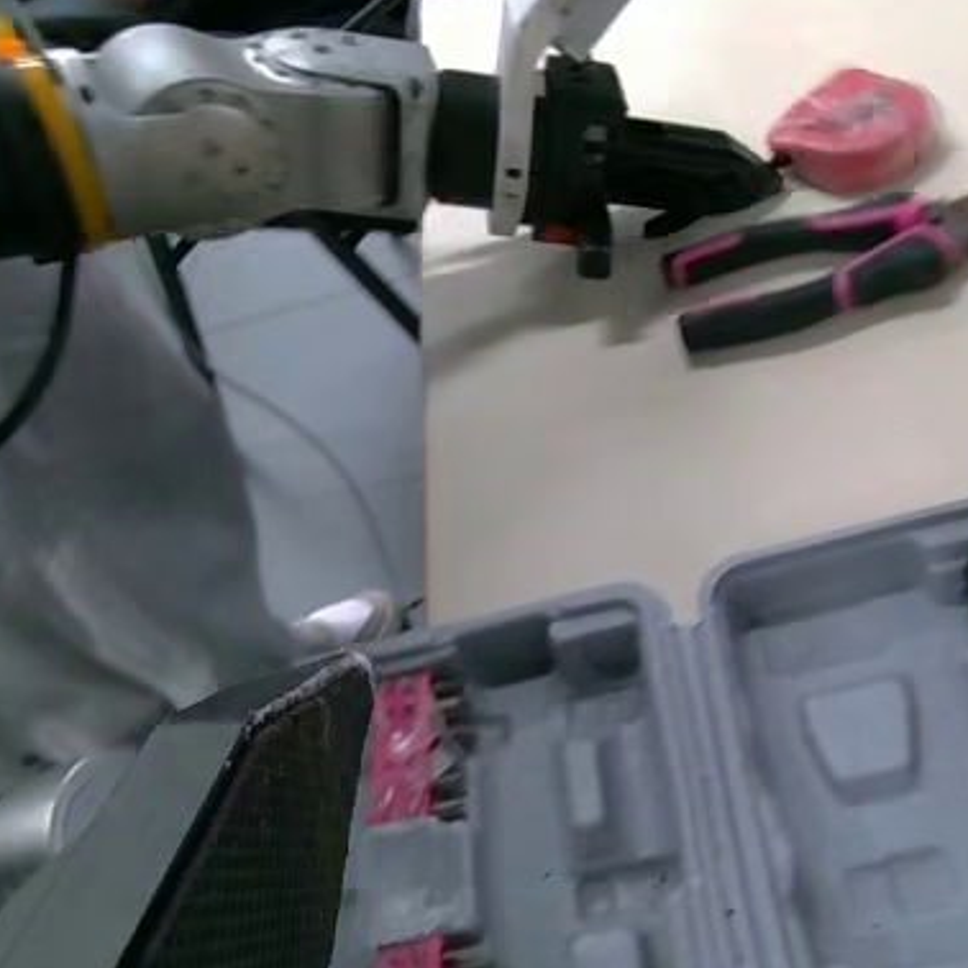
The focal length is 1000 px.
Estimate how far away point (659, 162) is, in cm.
38.5
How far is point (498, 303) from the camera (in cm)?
41.1
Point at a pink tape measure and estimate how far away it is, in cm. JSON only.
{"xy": [859, 134], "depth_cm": 39.4}
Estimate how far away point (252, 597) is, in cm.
93.3
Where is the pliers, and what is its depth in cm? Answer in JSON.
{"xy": [910, 236], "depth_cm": 34.9}
